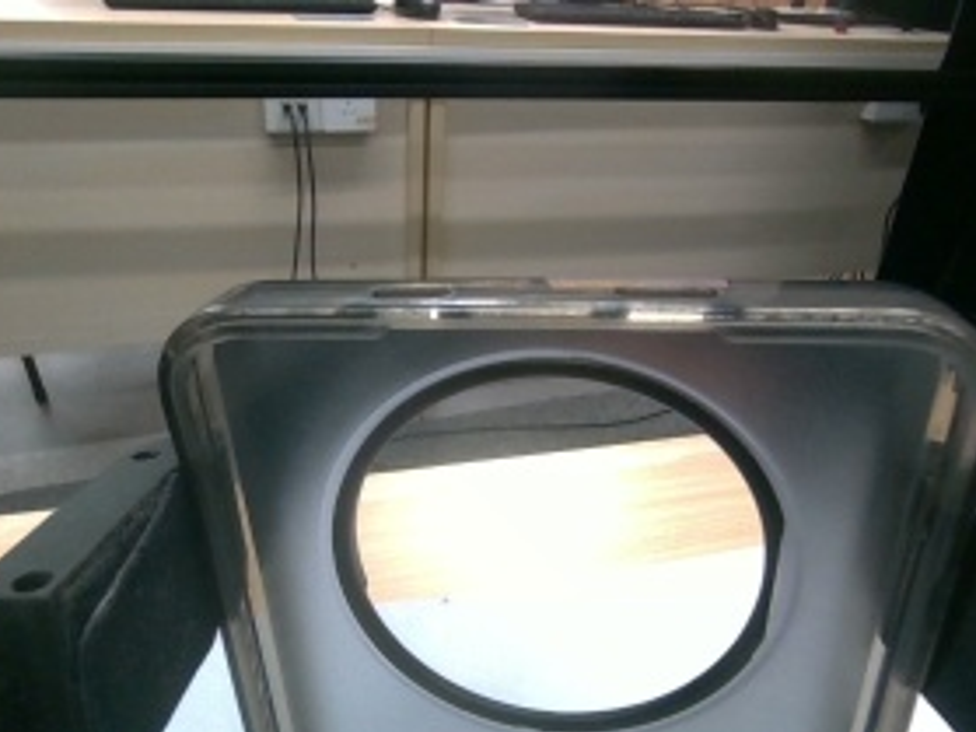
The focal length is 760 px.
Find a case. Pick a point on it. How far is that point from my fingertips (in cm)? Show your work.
Where the fingertips would meet: at (530, 470), depth ≈ 11.4 cm
Case: at (837, 380), depth ≈ 6.8 cm
Ahead = object depth − fingertip depth = 6.8 − 11.4 = -4.6 cm
Right of the fingertips ≈ 2.4 cm
Down from the fingertips ≈ -1.1 cm
Straight-line distance = √(ahead² + right² + down²) = √((-4.6)² + 2.4² + (-1.1)²) = 5.3 cm
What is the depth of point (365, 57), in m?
0.830
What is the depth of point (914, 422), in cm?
6.8
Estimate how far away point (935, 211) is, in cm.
121.2
